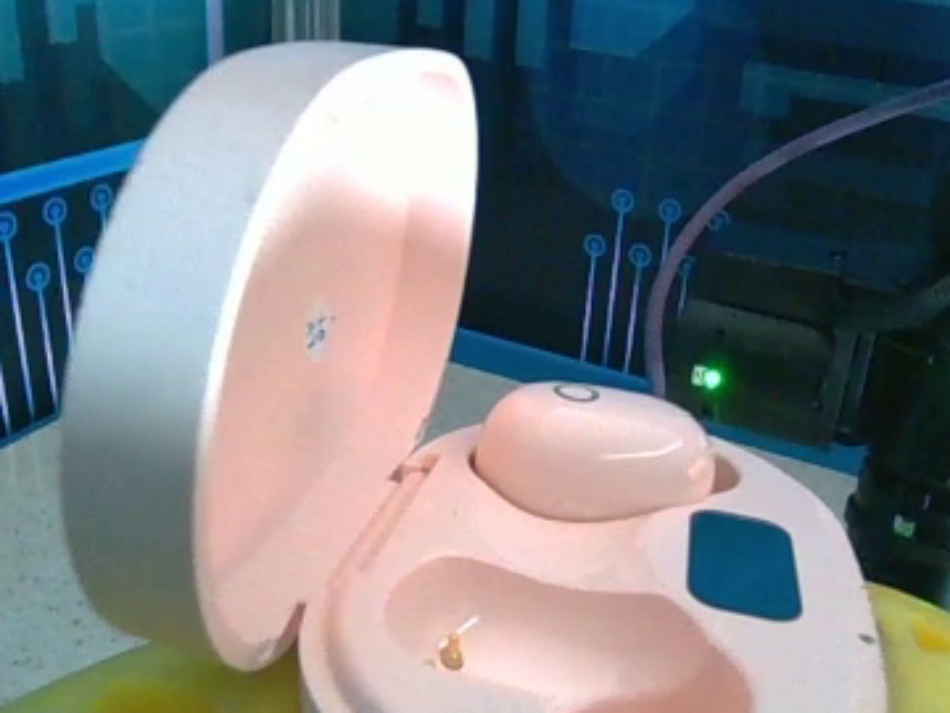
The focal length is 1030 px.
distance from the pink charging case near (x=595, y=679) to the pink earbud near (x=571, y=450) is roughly 2 centimetres
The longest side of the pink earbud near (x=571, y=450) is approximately 2 centimetres.
